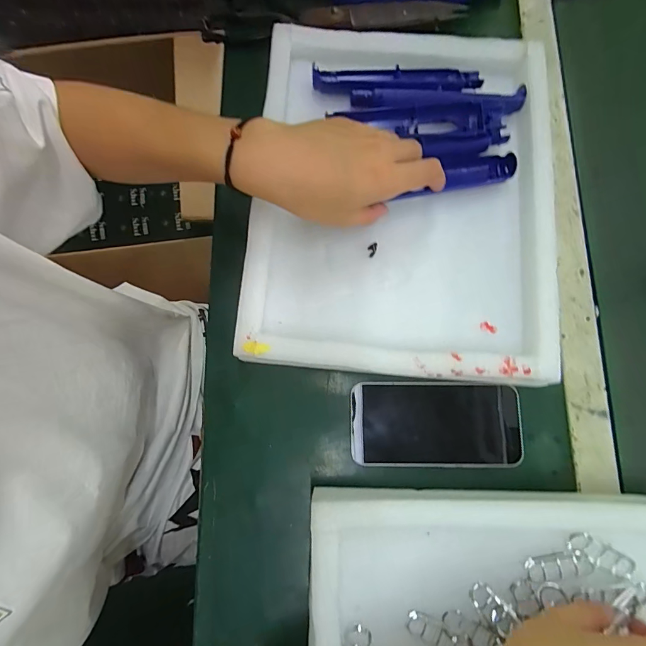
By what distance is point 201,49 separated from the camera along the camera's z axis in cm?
70.0

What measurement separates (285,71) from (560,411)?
0.449 metres

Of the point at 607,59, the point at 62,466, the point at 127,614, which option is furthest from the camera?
the point at 607,59

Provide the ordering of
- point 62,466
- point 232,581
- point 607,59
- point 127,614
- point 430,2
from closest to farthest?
point 62,466 → point 232,581 → point 430,2 → point 127,614 → point 607,59

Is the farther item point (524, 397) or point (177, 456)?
point (177, 456)

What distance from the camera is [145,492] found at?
1.533 feet

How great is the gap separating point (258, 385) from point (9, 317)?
0.203m

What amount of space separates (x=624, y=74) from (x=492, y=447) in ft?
2.142

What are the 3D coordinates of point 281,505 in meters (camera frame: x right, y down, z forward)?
(-0.038, 0.167, 0.348)

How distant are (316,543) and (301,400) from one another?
12.3cm

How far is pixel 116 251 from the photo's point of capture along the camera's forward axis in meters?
0.644

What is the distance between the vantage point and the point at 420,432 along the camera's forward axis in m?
0.354

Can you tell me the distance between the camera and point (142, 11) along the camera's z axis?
72.9 cm

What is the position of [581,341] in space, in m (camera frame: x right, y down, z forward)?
(0.259, 0.019, 0.380)

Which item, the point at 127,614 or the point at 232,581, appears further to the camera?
the point at 127,614

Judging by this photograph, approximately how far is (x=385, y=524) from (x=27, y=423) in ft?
0.918

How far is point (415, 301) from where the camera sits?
1.216ft

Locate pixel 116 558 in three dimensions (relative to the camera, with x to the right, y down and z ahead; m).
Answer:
(-0.257, 0.292, 0.471)

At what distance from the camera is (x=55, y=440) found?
0.293 meters

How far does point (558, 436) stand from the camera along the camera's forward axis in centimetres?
36.1

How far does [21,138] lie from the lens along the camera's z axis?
281 millimetres

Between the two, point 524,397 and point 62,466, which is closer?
point 62,466

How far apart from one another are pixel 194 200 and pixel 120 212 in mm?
306
